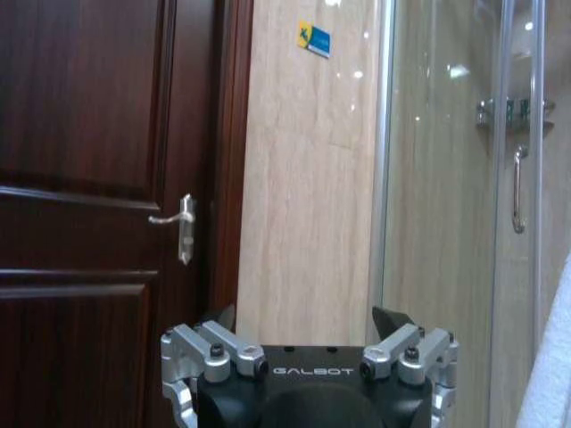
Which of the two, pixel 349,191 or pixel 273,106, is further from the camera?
It's pixel 349,191.
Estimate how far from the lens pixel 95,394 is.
714 millimetres from the camera.
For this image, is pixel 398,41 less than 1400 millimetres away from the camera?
Yes.
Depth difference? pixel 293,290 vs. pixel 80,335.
by 175 millimetres
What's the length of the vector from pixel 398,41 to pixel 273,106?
approx 524 millimetres
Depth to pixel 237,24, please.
778 millimetres or so.
